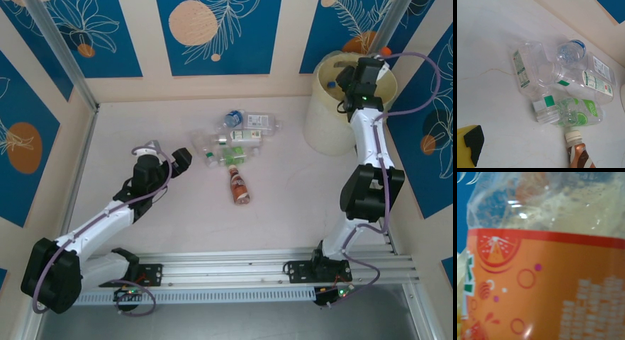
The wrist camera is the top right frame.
> Report the distance the square green-labelled bottle near 527,67 lies ahead of the fingertips along the gripper's heading.
A: 6 cm
B: 3 cm
C: 18 cm
D: 10 cm
C
> Relative to where the hand is now, is the square green-labelled bottle near 527,67 left or right?
A: left
B: right
A
